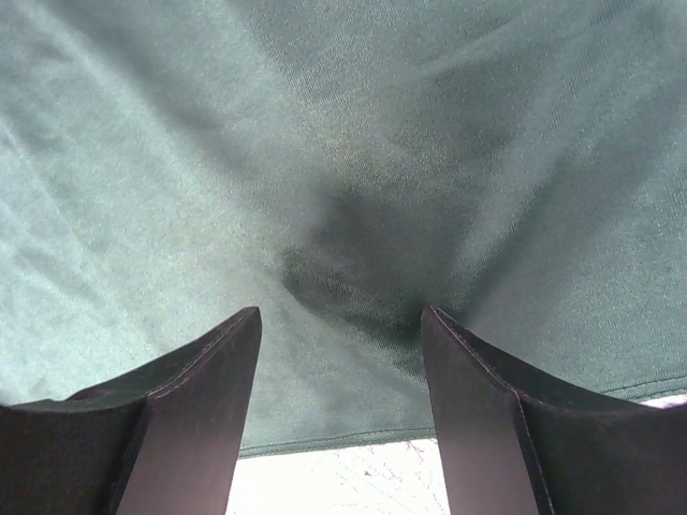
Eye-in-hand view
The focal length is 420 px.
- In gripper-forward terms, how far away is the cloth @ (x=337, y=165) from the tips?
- 3.8 cm
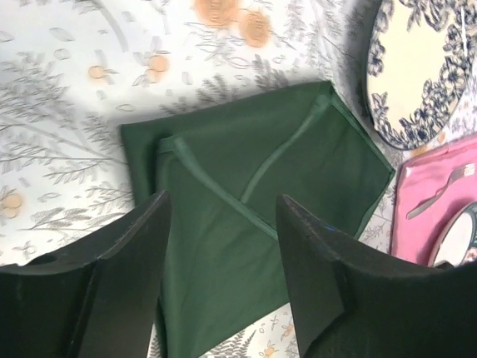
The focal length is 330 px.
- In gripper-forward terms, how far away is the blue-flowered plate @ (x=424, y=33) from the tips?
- 27.3 cm
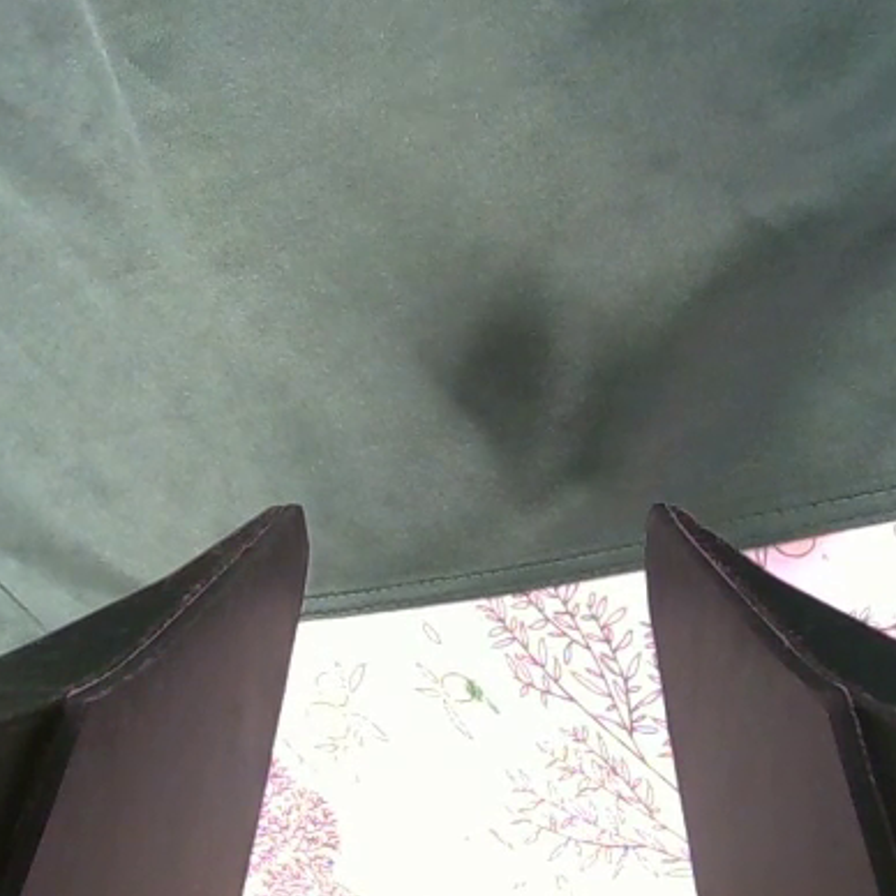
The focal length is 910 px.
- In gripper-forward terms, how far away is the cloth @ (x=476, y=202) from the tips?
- 6.3 cm
